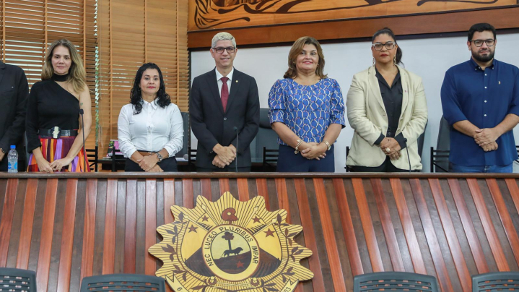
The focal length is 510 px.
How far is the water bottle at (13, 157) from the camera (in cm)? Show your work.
Endpoints: (12, 145), (12, 172)
Actual span ≈ 17.7 cm
Span in pixels = 172 − 145 = 27 px
Depth = focal length × actual span ÷ span in pixels = 510 × 17.7 ÷ 27 = 334.3 cm
